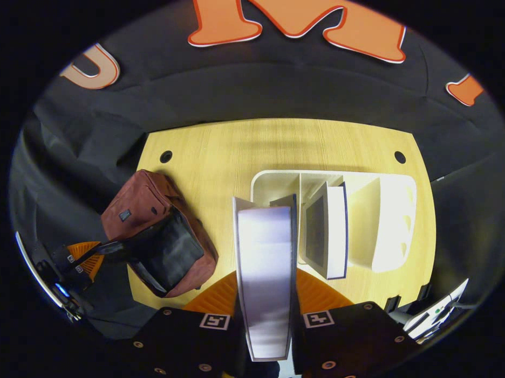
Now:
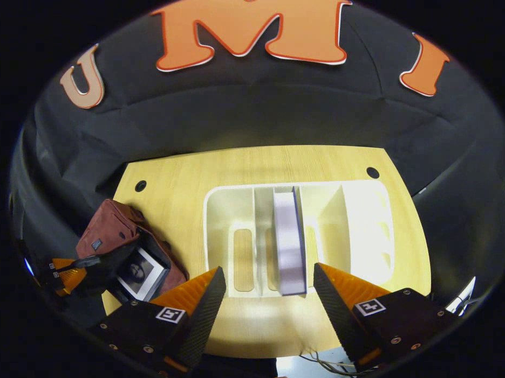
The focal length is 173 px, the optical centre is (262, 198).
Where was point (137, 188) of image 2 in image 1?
[162, 159]
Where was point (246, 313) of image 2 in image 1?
hidden
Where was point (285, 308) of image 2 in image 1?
hidden
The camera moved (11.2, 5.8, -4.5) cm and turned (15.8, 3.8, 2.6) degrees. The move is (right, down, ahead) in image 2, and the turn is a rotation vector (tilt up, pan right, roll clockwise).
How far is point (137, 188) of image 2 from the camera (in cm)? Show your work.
Match in image 1: (162, 159)
Lens distortion: too large to triangulate
Estimated depth ≈ 54.2 cm
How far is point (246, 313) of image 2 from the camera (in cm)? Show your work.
Match in image 1: hidden, so can't triangulate
Estimated depth ≈ 33.6 cm
